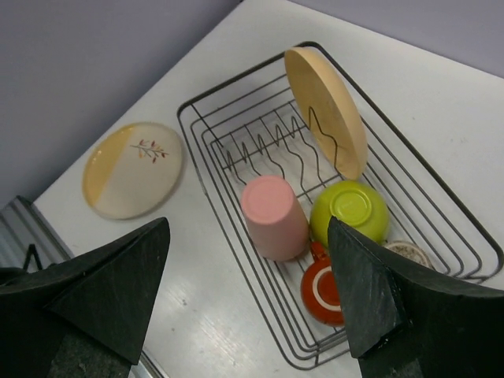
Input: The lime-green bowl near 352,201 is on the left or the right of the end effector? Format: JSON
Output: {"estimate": "right"}
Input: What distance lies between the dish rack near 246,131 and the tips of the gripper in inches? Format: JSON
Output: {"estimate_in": 17.6}
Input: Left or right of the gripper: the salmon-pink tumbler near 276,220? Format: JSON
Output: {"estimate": "right"}
